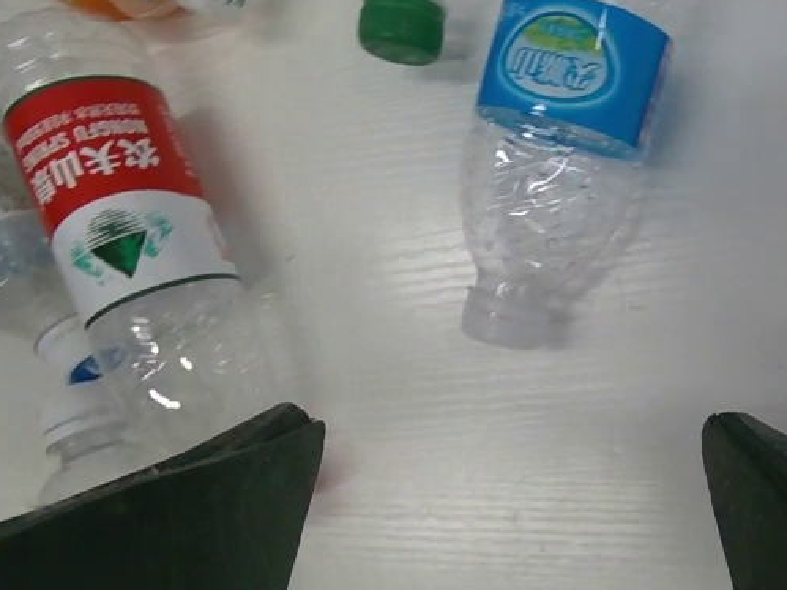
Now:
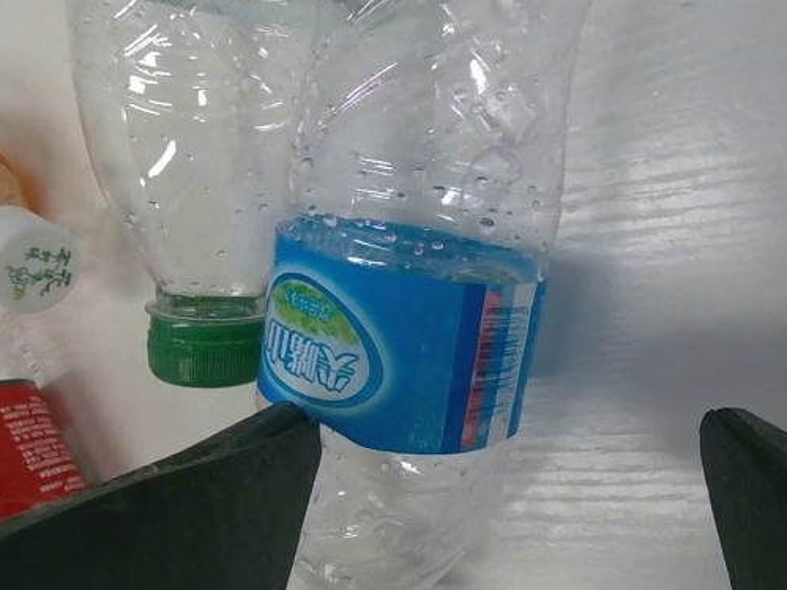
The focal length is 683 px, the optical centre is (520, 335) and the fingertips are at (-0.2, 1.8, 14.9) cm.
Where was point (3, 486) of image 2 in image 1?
[162, 155]
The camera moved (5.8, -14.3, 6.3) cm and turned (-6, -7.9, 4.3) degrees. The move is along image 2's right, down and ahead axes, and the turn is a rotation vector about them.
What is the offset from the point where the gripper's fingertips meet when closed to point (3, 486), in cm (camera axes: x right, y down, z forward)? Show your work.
Match in image 1: (162, 155)
Lens distortion: small
With the camera's turn undone = (162, 155) rotated by (6, 7.9, -4.3) degrees = (251, 113)
Disparity in y = 113 - 486 = -373 px
Pixels from centre = 113 - 335 = -222 px
Depth = (focal length * move down - pixels from centre * move ahead) / disparity = (683 * (-14.3) - (-222) * 6.3) / (-373) = (-9766.9 - (-1398.6)) / (-373) = -8368.3 / (-373) = 22.4 cm
Right of the camera: about -17.2 cm
Down from the camera: about 5.0 cm
From the fingertips = (right, down, depth) - fingertips = (-17.2, 5.0, 22.4) - (-0.2, 1.8, 14.9) = (-17.0, 3.2, 7.5) cm
Would closing now pinch that exact spot? no
